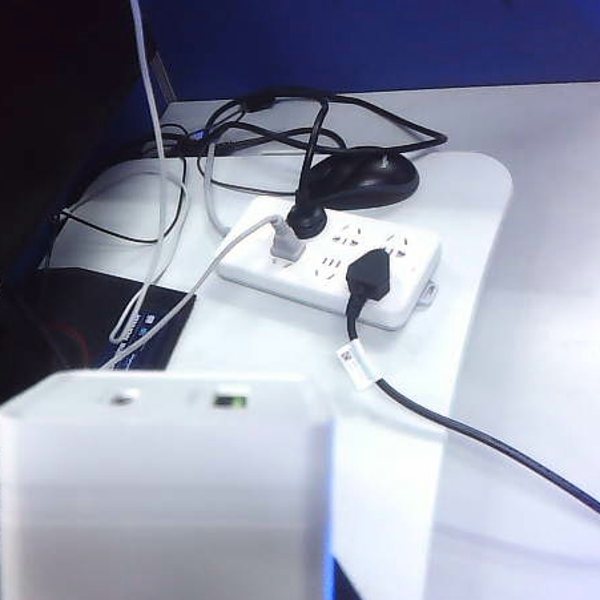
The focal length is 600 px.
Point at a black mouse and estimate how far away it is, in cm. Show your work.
Pixel: (346, 182)
Opposite edges: (359, 155), (364, 208)
Size in the image = √((364 − 359)² + (208 − 155)²) = 53 px
Actual size ≈ 4.9 cm
Depth = focal length × actual size / size in the image = 600 × 4.9 / 53 = 55.5 cm
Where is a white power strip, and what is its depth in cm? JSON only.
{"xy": [313, 280], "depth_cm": 50.7}
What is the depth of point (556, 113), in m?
0.665
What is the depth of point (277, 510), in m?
0.073
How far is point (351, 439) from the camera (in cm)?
44.3
